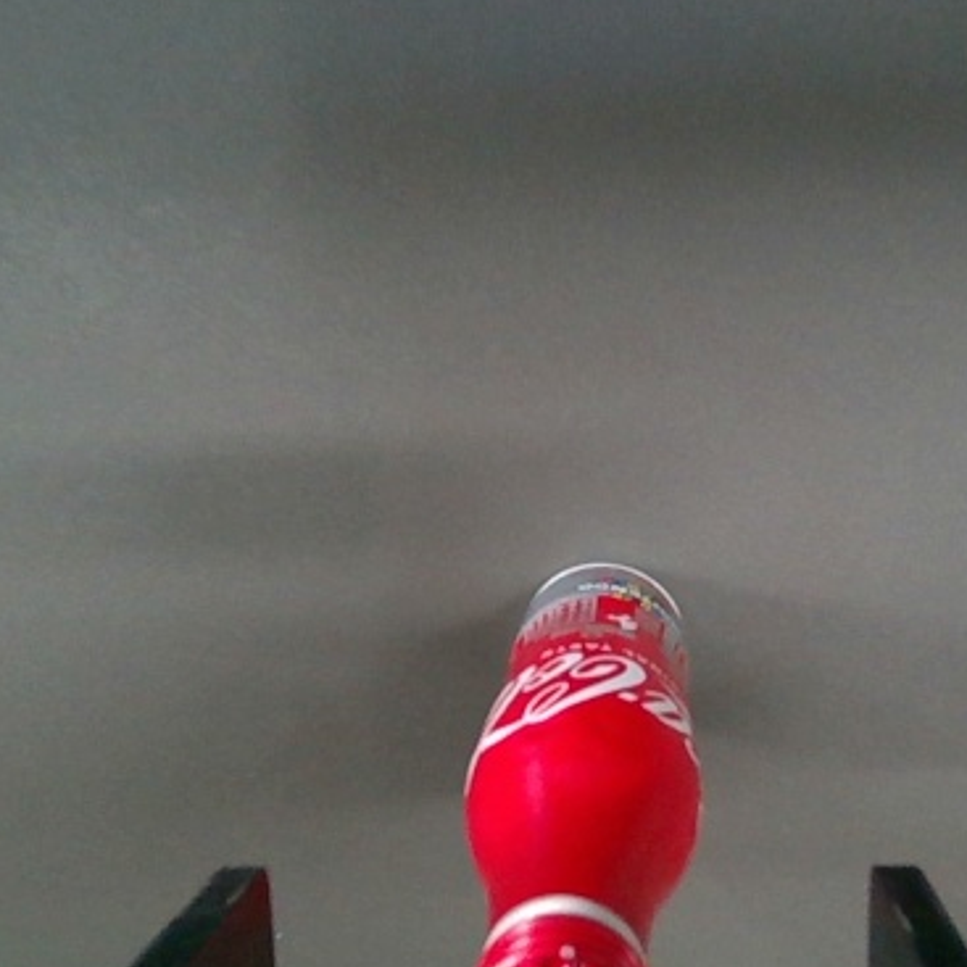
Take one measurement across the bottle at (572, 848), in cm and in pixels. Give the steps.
Actual size ≈ 4.3 cm
Edges: (470, 848), (696, 848)
Apparent size = 696 - 470 = 226 px
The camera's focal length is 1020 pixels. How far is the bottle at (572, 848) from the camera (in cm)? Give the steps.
Distance = focal length × actual size / apparent size = 1020 × 4.3 / 226 = 19.4 cm
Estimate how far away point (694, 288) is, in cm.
28.9
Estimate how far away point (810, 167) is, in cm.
28.2
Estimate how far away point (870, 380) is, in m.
0.295
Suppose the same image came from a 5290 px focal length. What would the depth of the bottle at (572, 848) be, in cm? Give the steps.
Distance = focal length × actual size / apparent size = 5290 × 4.3 / 226 = 100.7 cm
